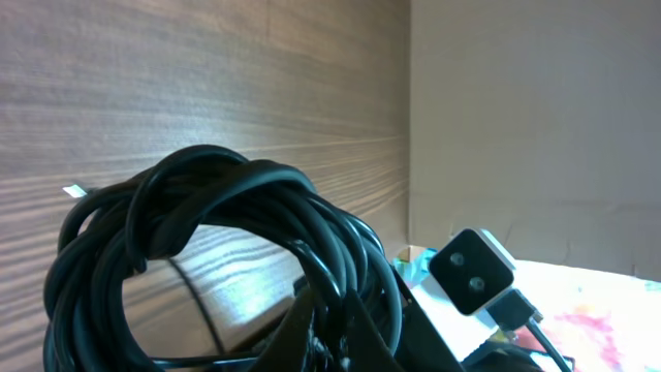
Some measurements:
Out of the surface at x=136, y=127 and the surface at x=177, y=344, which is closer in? The surface at x=136, y=127
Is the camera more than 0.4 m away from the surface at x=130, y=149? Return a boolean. False
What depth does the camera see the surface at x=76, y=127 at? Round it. 0.24 m
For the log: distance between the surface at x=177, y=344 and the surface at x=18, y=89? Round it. 0.25 m
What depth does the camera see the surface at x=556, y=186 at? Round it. 0.67 m
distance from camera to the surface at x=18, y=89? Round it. 0.21 m
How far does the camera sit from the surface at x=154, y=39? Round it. 0.28 m
